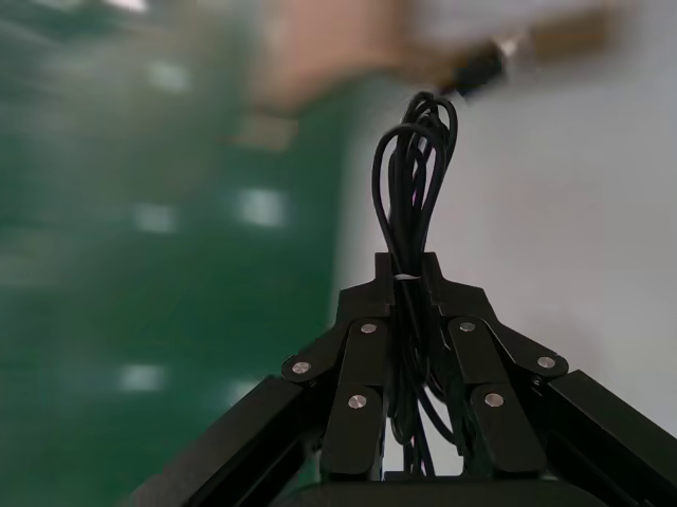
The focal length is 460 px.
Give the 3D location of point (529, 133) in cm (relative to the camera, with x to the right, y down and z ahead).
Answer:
(18.2, -11.5, 42.6)

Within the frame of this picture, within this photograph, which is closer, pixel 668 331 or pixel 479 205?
pixel 668 331

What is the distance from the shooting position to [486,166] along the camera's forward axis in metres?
0.453

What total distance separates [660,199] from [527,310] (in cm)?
13.9

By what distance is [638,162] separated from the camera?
35.7 centimetres

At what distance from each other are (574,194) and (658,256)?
8.5 centimetres

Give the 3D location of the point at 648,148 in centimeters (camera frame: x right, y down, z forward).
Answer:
(25.2, -8.6, 35.3)

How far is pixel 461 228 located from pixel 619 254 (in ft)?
0.491

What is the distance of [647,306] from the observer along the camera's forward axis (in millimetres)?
337

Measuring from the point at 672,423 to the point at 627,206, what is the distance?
16.9cm

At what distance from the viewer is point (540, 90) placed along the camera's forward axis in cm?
42.5

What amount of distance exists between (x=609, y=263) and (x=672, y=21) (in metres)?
0.206

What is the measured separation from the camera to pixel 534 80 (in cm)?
43.2

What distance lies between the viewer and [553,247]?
0.393m

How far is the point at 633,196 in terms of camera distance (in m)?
0.355

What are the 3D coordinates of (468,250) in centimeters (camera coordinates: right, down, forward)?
(13.0, -0.3, 45.3)

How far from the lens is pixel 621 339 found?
0.346 m

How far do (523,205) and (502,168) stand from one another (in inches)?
1.78

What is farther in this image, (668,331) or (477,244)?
(477,244)

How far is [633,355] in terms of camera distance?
1.110 feet
